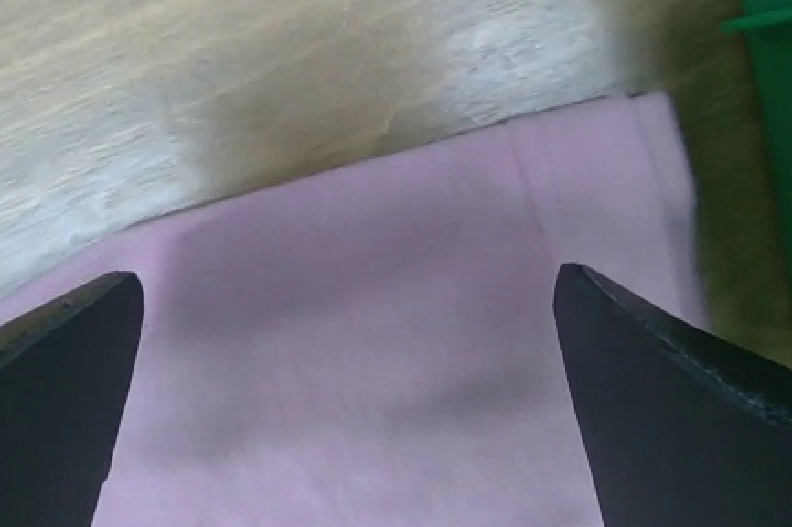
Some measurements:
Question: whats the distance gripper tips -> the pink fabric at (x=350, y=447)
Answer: 2.0 in.

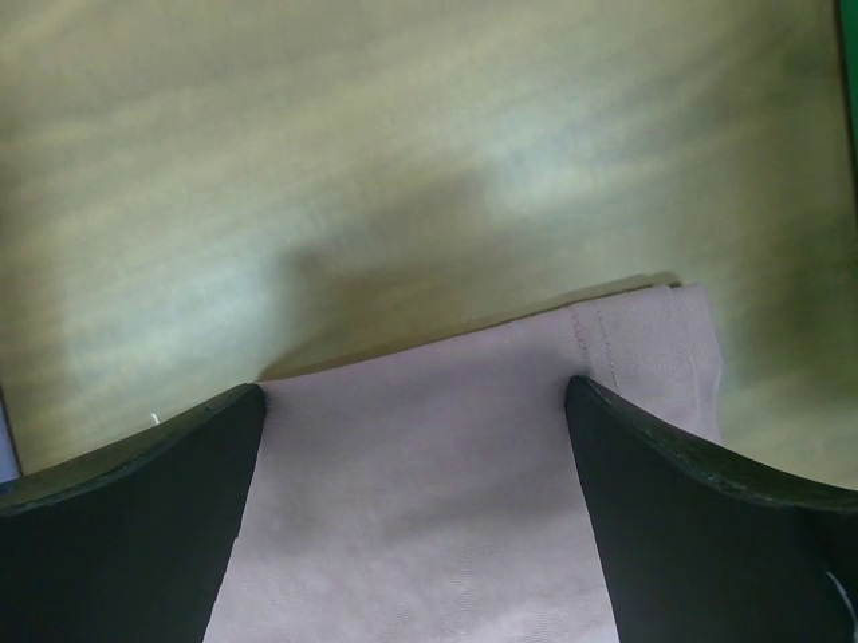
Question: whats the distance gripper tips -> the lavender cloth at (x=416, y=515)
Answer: 1.6 in.

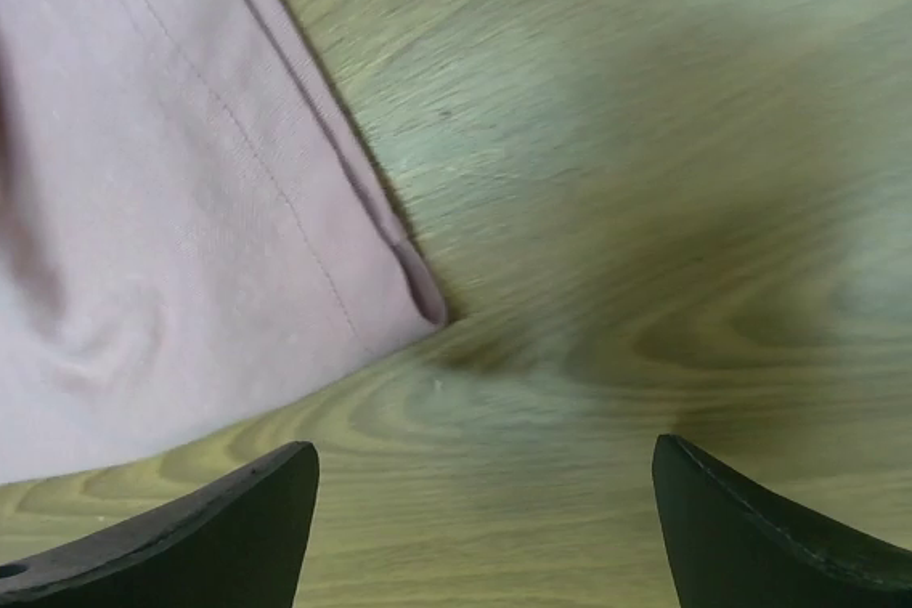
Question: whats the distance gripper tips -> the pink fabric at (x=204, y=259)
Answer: 3.9 in.

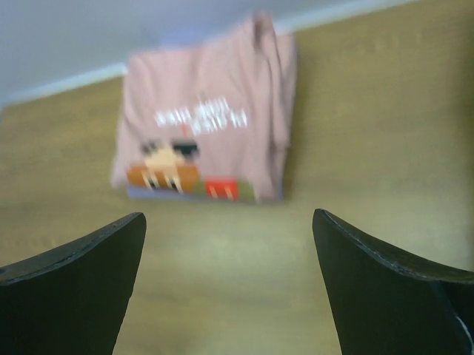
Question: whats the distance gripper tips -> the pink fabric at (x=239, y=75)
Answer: 9.7 in.

